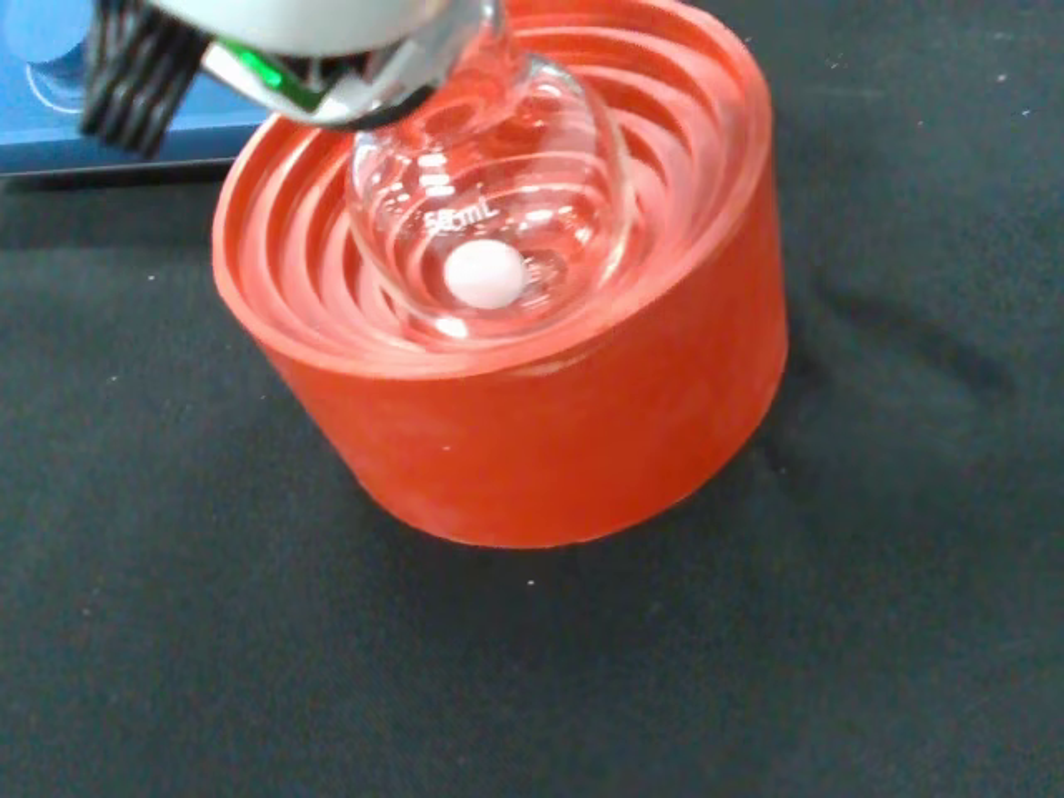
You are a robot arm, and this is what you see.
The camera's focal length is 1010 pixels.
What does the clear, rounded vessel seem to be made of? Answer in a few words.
Clear glass
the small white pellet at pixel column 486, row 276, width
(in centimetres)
1.3 centimeters
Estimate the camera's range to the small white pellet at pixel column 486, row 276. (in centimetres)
16.2 centimeters
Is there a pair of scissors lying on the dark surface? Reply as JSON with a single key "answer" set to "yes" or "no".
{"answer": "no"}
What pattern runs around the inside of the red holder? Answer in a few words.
Concentric stepped rings
